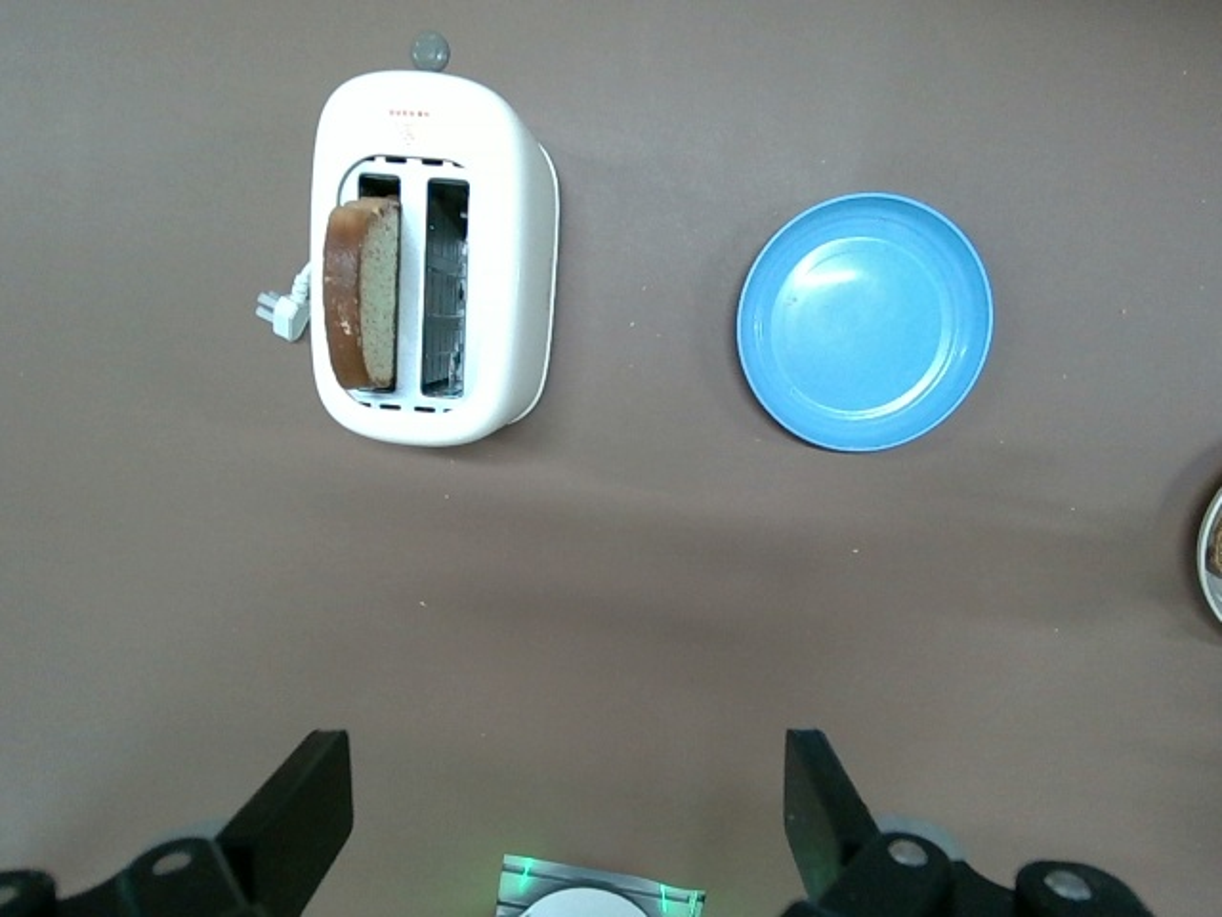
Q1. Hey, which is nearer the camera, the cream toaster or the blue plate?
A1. the cream toaster

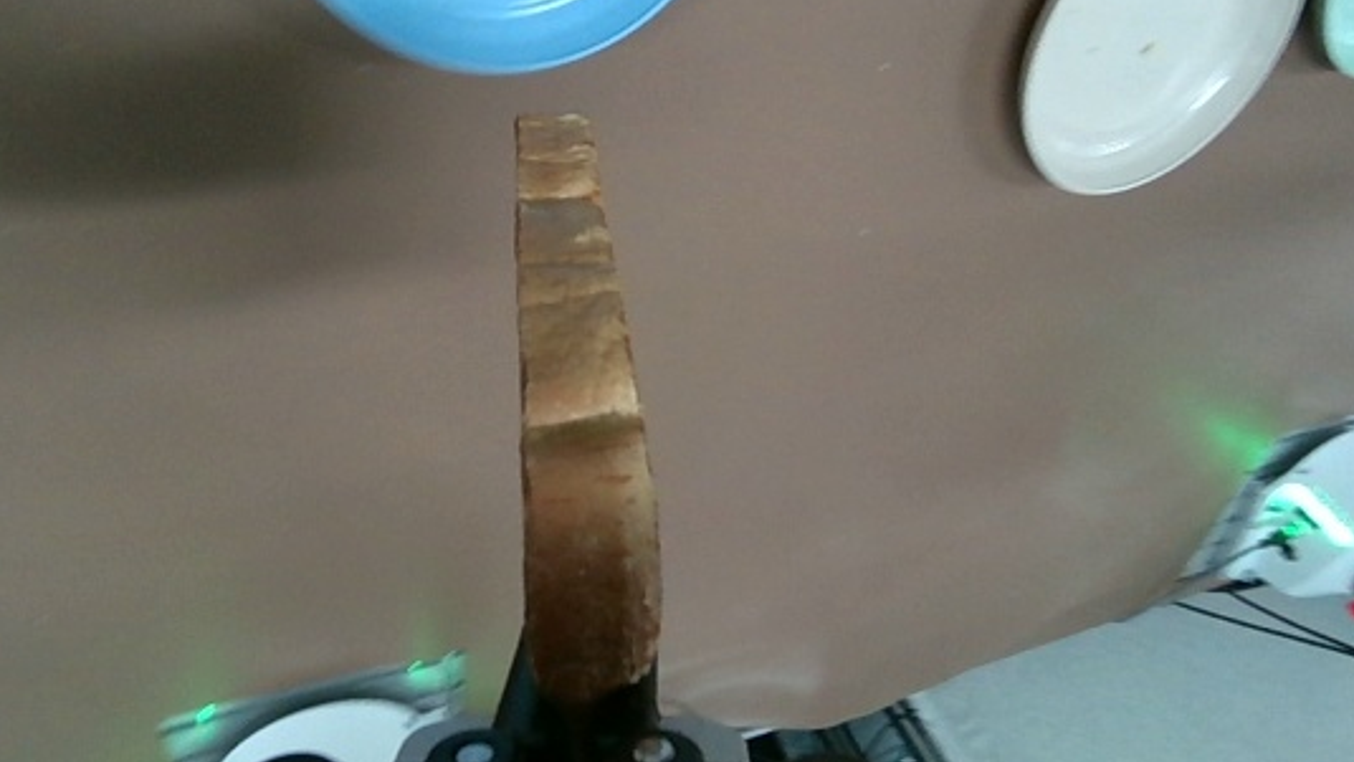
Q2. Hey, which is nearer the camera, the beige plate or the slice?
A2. the slice

